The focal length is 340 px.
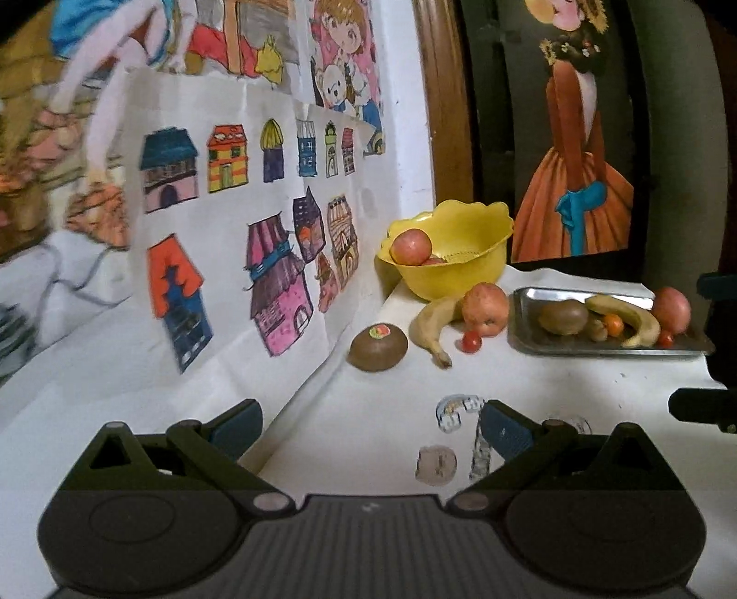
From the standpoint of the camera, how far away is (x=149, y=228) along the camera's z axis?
0.509ft

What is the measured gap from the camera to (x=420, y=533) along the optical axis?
0.166 ft

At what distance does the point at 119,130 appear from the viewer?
120 mm

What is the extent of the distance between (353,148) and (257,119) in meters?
0.213

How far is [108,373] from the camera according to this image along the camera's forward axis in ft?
0.448

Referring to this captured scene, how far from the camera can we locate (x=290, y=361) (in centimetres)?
29.2

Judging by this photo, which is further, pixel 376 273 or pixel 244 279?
pixel 376 273

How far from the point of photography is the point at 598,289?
1.688 ft

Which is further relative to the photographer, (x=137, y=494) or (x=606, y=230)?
(x=606, y=230)

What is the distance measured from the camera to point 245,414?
11.9 cm

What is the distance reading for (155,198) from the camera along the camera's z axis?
0.155m

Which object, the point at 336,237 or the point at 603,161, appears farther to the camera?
the point at 603,161

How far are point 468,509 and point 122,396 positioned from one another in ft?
0.579

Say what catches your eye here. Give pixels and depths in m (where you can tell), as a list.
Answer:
- yellow bowl [455,263]
- banana [429,325]: 0.419 m
- apple [672,309]
- brown kiwi [378,348]: 0.357 m
- metal tray [599,348]: 0.348 m
- cherry tomato [470,342]: 0.390 m

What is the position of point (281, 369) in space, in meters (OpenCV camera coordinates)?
(-0.076, 0.042, 0.279)

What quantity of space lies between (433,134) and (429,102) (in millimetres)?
67

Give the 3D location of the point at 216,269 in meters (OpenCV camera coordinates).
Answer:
(-0.104, -0.034, 0.211)

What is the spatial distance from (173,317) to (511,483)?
0.191 m
